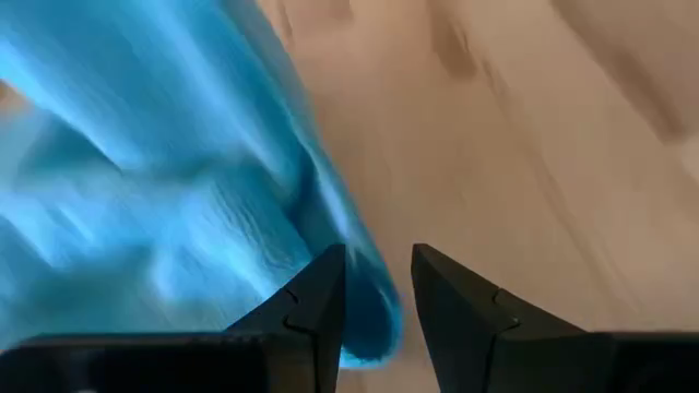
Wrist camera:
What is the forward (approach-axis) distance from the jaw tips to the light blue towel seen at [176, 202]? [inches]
1.1 in.
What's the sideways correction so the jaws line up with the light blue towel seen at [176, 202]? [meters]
Left 0.076 m.
